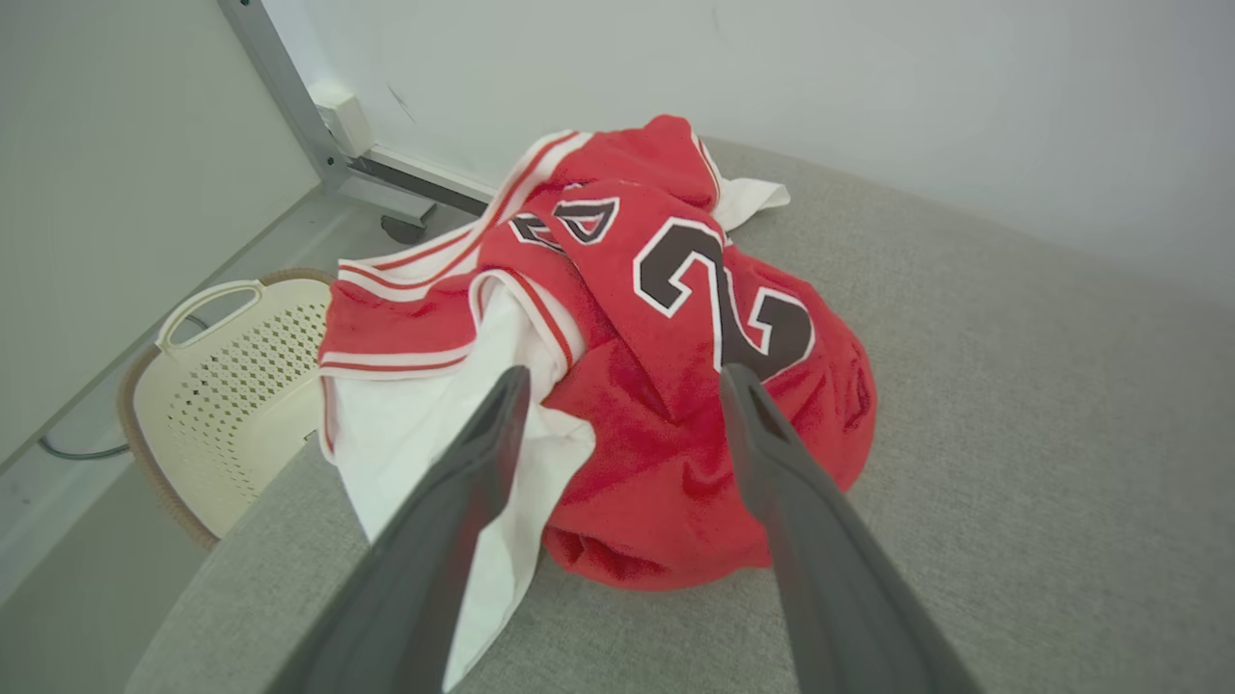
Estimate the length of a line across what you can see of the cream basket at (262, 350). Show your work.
Actual size ≈ 27.6 cm
Edge pixels: (150, 479), (329, 274)
Apparent size = √((329 − 150)² + (479 − 274)²) = 272 px
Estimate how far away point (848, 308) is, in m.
0.24
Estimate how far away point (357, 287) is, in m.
0.24
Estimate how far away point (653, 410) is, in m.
0.19
